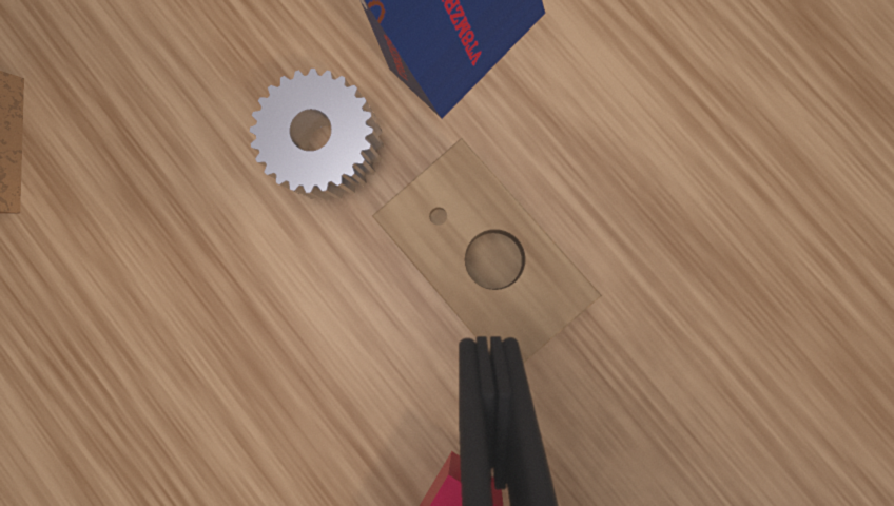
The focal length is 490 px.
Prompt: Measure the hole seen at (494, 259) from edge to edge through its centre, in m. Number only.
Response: 0.018

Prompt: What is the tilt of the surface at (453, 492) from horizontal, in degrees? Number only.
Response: 0

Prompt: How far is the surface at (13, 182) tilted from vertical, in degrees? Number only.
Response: 18

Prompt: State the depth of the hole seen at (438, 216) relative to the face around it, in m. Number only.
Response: 0.004

